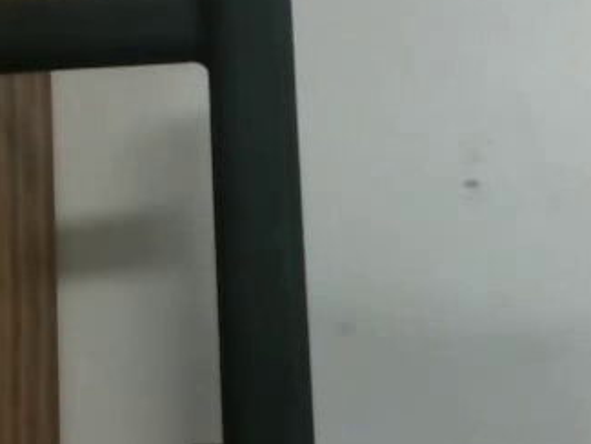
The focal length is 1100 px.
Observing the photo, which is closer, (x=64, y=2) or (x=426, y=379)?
(x=64, y=2)

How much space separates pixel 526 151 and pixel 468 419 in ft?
0.203

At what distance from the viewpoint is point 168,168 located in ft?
0.838

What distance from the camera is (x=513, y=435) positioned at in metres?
0.240

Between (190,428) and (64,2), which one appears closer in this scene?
(64,2)

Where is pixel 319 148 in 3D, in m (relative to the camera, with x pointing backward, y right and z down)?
(-0.255, 0.005, -0.017)

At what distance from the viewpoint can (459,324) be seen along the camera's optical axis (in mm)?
245

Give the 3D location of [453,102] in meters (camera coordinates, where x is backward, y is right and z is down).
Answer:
(-0.254, 0.036, -0.027)

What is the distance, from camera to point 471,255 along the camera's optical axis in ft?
0.812

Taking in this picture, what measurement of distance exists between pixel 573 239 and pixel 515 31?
0.050m

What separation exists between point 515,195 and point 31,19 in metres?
0.122

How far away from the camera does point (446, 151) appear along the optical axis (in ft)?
0.827

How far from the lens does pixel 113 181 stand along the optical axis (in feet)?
0.838

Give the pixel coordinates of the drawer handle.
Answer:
[257, 206]

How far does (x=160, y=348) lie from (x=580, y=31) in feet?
0.393

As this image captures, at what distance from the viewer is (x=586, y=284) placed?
245mm

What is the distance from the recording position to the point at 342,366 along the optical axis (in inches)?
9.63
